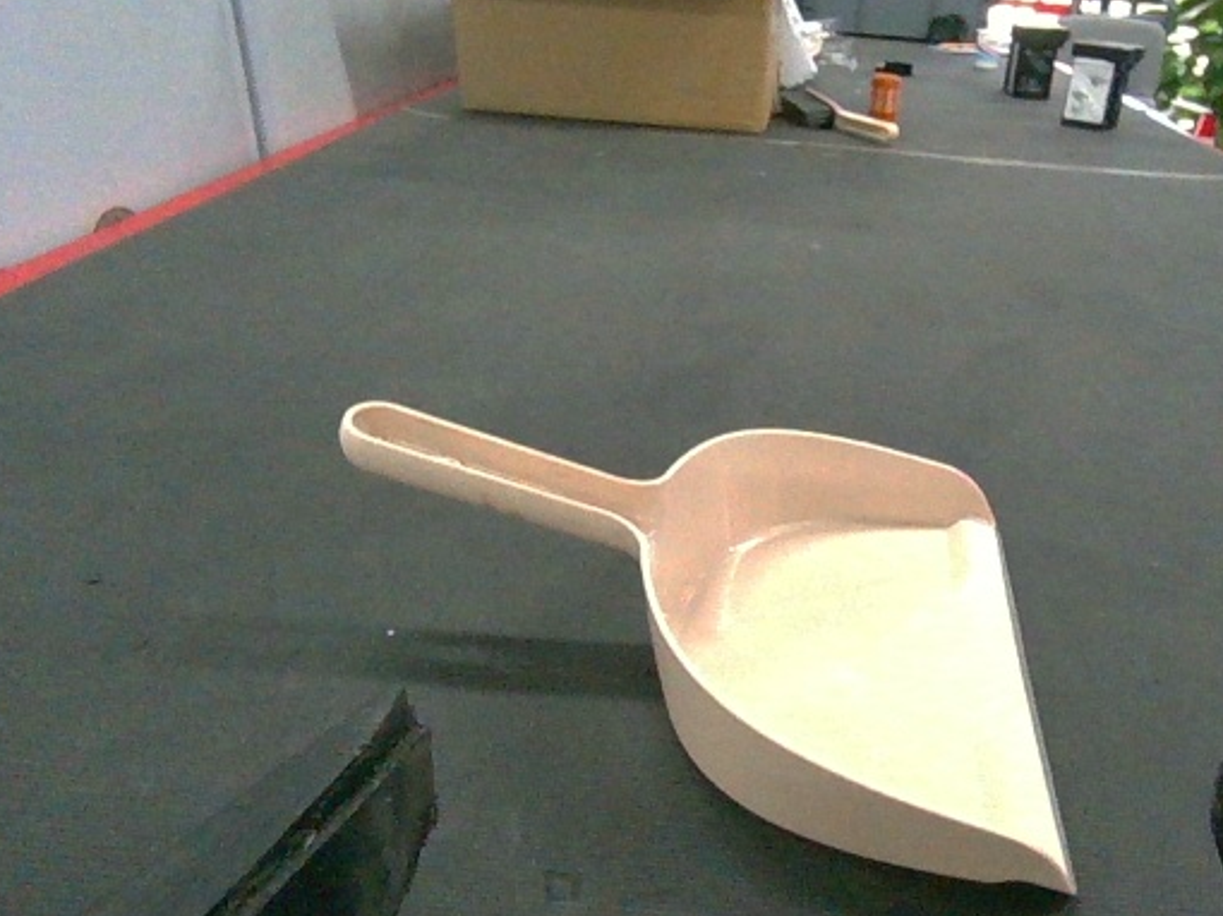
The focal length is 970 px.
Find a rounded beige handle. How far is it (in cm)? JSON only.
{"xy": [396, 442], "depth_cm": 38.3}
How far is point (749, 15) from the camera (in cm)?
135.8
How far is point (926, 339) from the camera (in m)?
0.775
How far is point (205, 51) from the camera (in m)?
1.018
